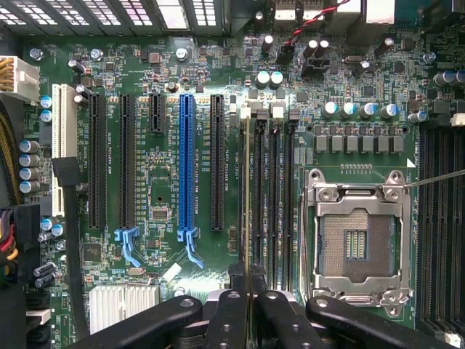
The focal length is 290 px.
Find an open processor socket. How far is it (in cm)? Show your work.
Position in the image: (356, 241)
Edge pixels: (314, 243), (409, 243)
Apparent span = 409 - 314 = 95 px
Actual span ≈ 6.7 cm
Depth = focal length · actual span / apparent span = 290 · 6.7 / 95 = 20.5 cm
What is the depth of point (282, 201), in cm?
19.7
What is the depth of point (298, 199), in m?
0.197
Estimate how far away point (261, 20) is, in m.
0.188
